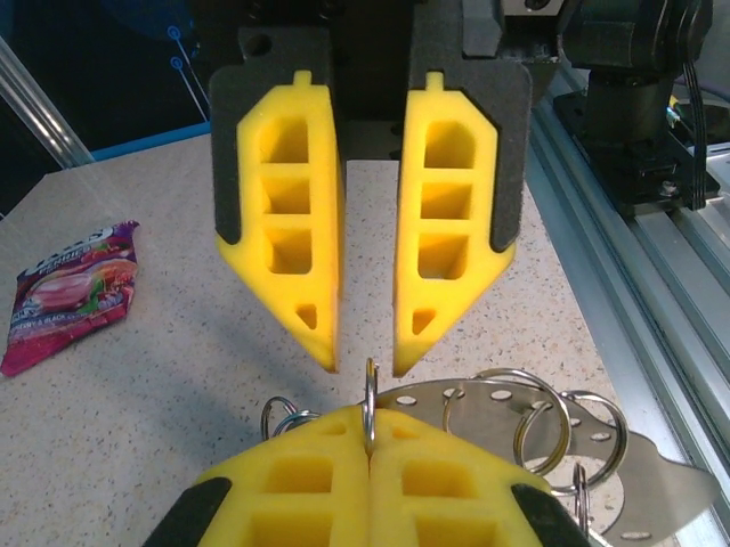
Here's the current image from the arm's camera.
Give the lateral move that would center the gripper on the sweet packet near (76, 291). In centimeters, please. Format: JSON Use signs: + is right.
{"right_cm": -27.9}
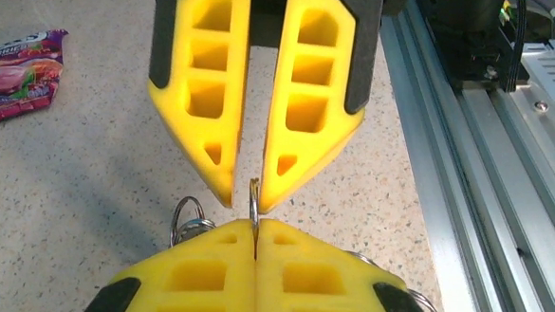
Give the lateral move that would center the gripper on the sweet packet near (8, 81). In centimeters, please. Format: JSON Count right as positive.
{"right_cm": -28.9}
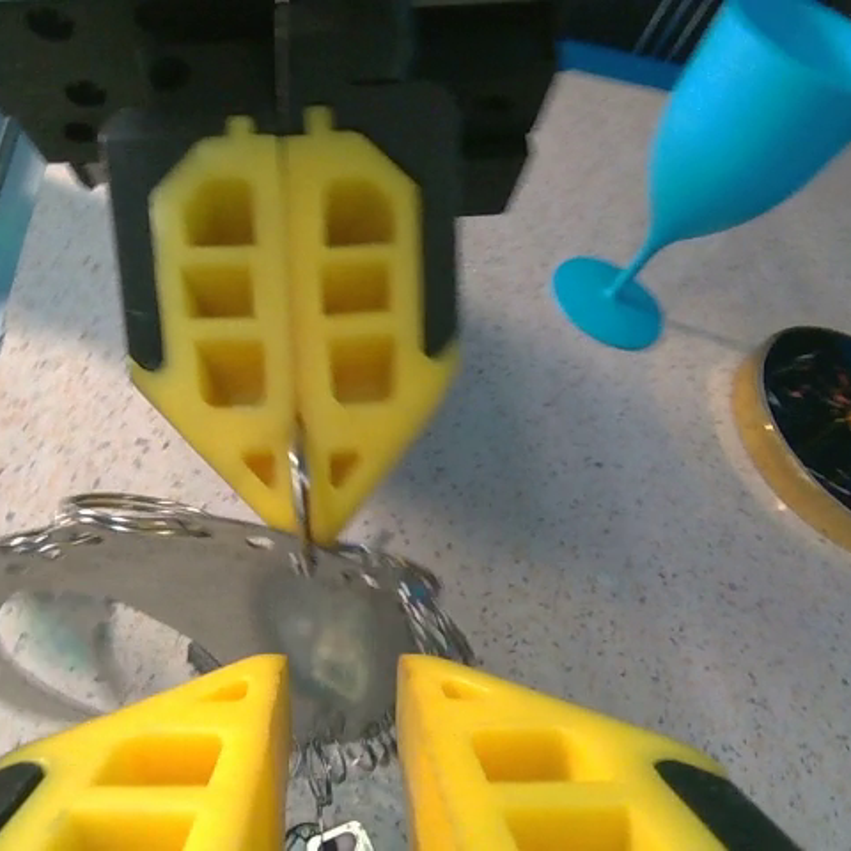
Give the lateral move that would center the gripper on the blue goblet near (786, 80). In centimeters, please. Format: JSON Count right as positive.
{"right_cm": 17.9}
